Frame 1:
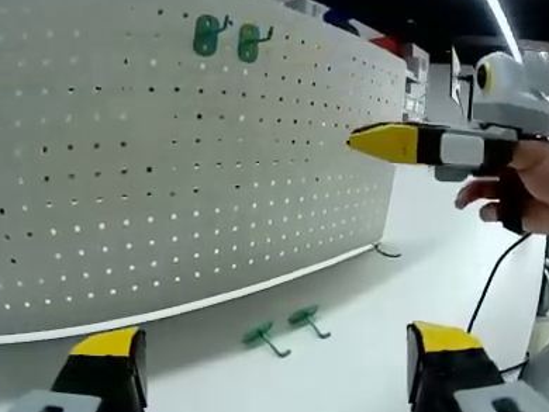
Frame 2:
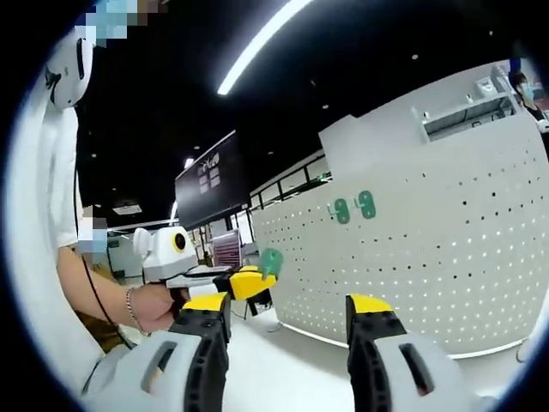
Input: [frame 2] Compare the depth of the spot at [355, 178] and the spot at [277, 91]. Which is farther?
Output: The spot at [277, 91] lies farther out.
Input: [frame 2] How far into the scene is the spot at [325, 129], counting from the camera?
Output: It's 3021 mm away.
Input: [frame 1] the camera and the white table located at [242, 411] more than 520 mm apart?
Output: nope
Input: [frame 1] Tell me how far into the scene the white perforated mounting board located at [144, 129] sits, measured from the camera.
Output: Somewhere near 256 mm.
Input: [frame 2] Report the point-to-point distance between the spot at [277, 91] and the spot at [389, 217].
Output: I get 2566 mm.
